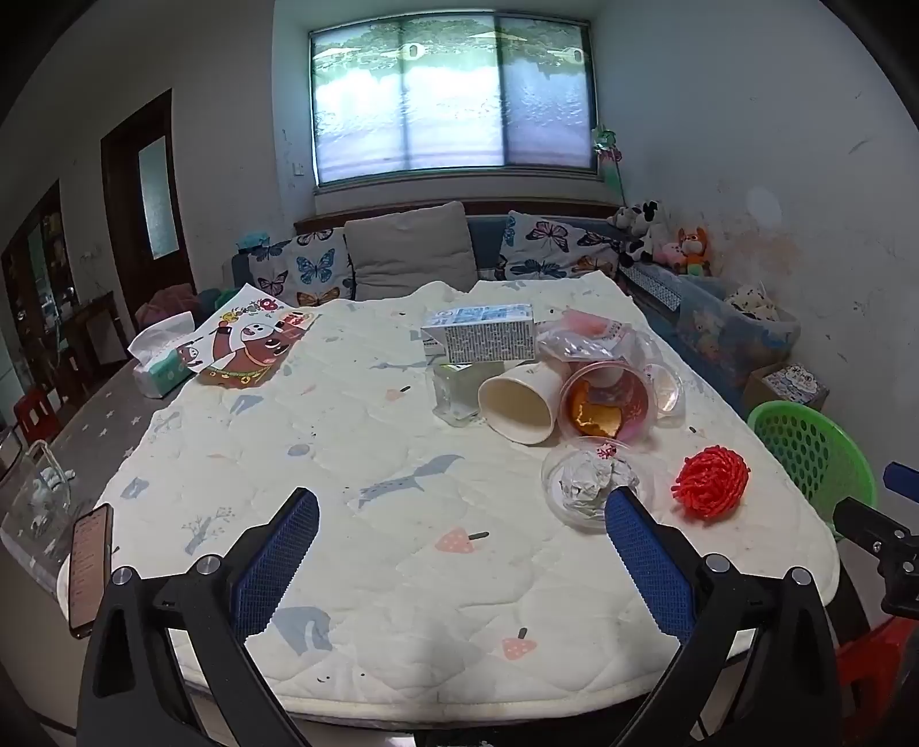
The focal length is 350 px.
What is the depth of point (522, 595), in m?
0.199
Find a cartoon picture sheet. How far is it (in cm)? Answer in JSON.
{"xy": [253, 330], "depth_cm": 53.8}
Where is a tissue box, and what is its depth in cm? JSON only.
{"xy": [474, 333], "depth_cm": 32.2}
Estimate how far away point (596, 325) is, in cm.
32.6
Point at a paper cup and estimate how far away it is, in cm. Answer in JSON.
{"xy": [518, 403], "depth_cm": 31.6}
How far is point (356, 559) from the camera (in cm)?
22.6
